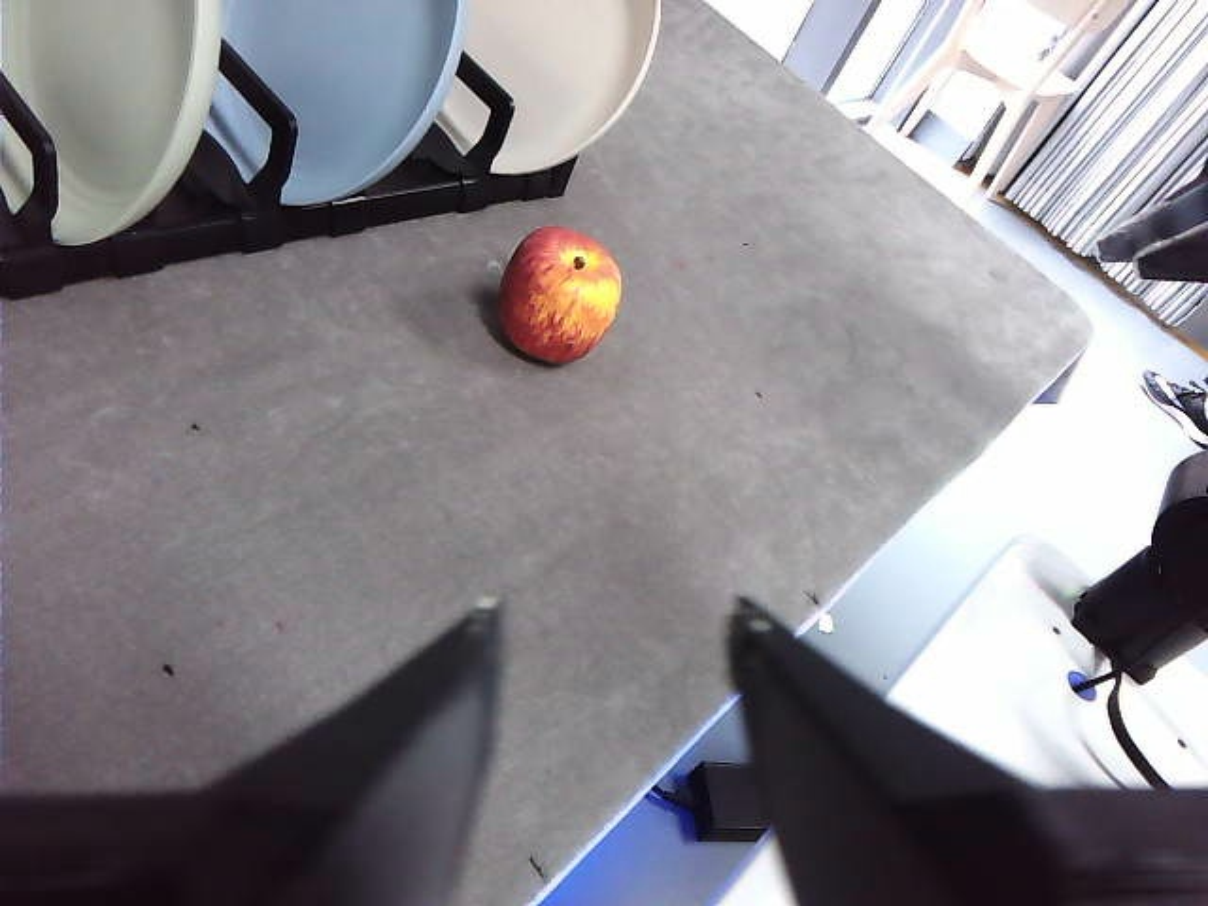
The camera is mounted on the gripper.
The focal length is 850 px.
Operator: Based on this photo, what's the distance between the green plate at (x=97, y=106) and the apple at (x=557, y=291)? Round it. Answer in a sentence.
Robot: The distance of the green plate from the apple is about 24 cm.
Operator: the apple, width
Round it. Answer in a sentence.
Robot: The apple is approximately 7 cm in width.
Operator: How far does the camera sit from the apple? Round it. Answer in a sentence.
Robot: Judging by eye, the apple is 48 cm from the camera.
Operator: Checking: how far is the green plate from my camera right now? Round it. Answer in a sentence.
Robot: Measured from the camera, the green plate is 42 cm away.
